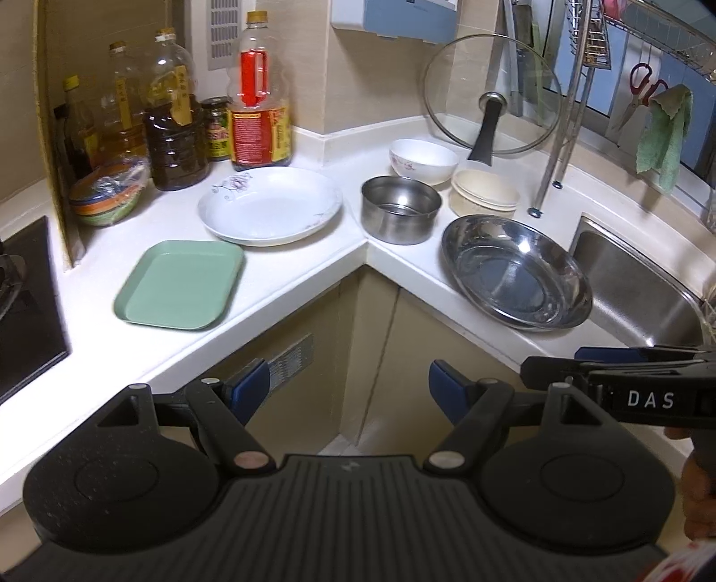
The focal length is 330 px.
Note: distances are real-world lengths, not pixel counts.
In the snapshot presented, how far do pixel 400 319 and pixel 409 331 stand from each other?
0.023m

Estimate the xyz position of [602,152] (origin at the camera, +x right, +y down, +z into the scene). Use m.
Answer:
(0.680, -0.344, 0.643)

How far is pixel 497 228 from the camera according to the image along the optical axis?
0.440 m

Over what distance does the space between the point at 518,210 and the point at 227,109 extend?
1.853ft

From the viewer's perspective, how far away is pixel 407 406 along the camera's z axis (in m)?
0.618

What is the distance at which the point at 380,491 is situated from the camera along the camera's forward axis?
0.165ft

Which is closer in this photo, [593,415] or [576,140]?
[593,415]

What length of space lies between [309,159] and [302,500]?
63.8 cm

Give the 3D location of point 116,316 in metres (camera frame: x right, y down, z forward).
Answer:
(-0.254, 0.039, 0.299)

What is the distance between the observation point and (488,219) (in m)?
0.438

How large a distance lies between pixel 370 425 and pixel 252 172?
2.137 ft

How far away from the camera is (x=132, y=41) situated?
0.429 meters

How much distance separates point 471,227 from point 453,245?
0.053m

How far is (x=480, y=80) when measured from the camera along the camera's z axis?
733 millimetres

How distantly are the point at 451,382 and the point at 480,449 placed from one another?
0.168ft

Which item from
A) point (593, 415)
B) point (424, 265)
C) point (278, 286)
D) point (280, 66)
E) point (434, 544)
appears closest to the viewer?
point (434, 544)

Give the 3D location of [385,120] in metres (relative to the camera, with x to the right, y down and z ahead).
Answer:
(0.086, -0.364, 0.688)

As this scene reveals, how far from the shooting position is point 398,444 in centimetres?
74.6

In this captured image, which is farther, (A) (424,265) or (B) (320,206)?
(B) (320,206)

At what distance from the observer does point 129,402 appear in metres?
0.078

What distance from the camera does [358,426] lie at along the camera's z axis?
2.823 feet

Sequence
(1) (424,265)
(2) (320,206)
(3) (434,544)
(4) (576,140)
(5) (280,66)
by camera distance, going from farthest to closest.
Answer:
(4) (576,140)
(5) (280,66)
(2) (320,206)
(1) (424,265)
(3) (434,544)

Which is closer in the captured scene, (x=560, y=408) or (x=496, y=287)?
(x=560, y=408)
